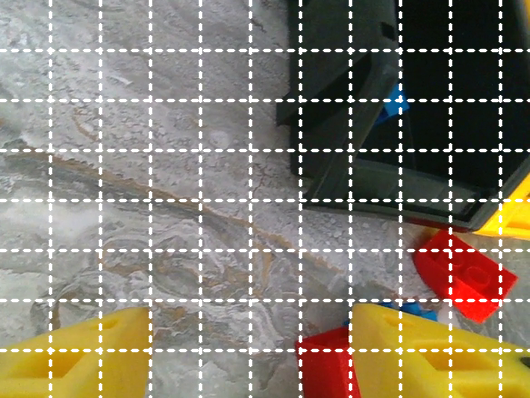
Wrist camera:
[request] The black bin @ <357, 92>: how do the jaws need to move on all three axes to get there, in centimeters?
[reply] Right by 4.4 centimetres; up by 4.6 centimetres; forward by 7.9 centimetres.
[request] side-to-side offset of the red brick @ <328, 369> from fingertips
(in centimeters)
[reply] Right by 3.4 centimetres.
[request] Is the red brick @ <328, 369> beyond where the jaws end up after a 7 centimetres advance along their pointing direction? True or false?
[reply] False.
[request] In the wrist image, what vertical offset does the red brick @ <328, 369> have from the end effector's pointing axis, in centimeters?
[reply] Down by 5.9 centimetres.
